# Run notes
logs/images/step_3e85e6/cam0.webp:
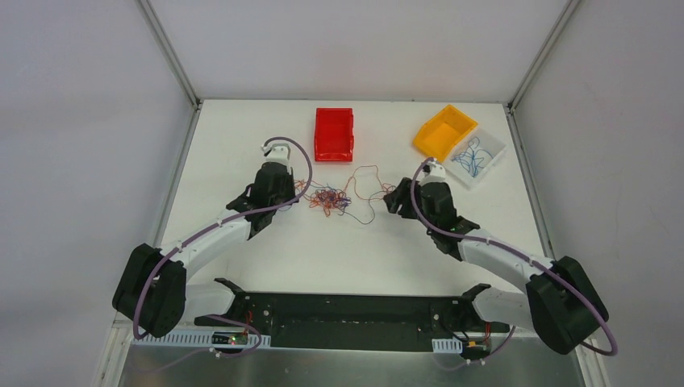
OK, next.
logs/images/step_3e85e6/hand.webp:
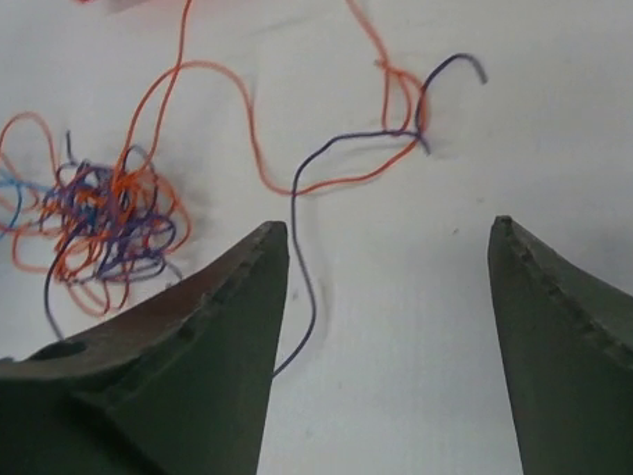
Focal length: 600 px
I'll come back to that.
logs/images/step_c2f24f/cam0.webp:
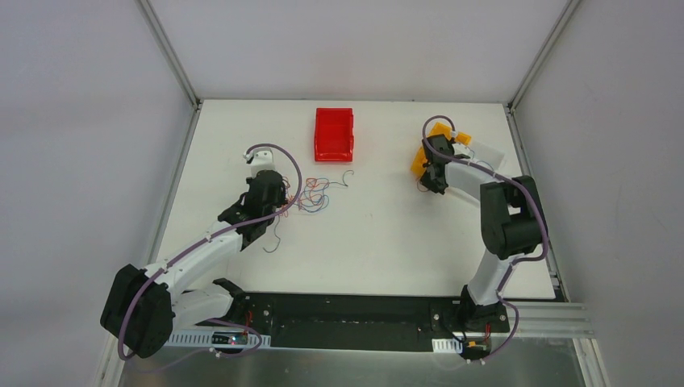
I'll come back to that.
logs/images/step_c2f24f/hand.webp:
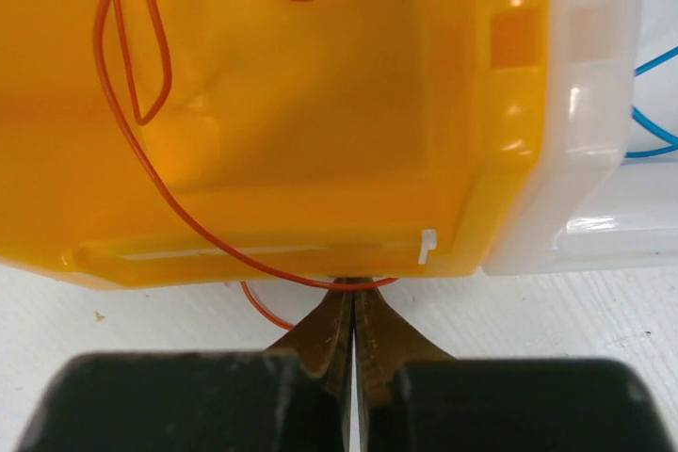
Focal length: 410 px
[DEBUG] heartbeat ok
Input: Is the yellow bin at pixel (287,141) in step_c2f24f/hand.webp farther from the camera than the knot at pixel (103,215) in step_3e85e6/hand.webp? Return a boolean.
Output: false
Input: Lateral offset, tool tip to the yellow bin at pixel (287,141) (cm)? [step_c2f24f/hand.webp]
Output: 2.3 left
